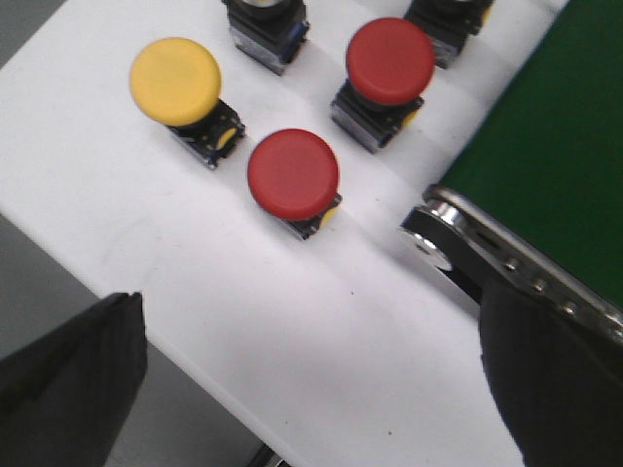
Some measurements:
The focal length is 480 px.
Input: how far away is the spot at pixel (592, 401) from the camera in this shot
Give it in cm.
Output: The spot at pixel (592, 401) sits about 7.0 centimeters away.
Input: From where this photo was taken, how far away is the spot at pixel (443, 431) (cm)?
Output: I'd say 24.8 centimeters.
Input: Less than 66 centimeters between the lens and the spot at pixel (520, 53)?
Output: Yes
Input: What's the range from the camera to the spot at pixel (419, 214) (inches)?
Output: I'd say 7.9 inches.
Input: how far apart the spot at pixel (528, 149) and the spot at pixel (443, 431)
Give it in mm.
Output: Looks like 149 millimeters.
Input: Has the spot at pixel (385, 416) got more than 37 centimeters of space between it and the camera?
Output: No
